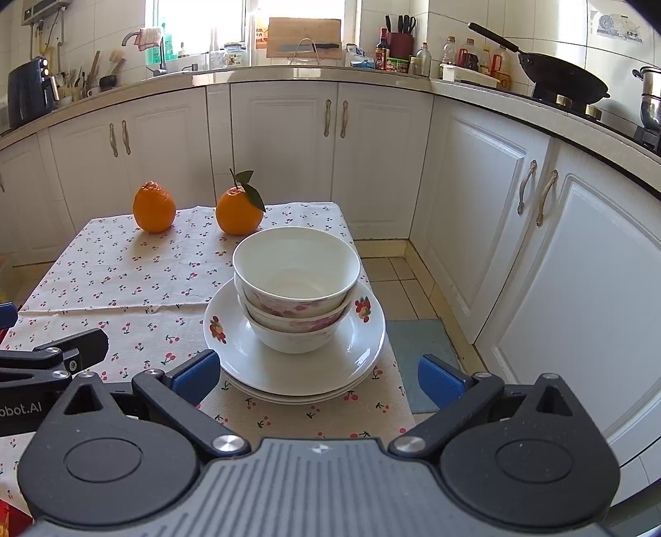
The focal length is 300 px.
- Where in the image can you see any oranges? Write "missing" for anything that's not in the picture.
- (240, 211)
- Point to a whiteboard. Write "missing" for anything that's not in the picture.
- missing
- In this picture, how far from the camera is point (279, 216)?
- 57.4 centimetres
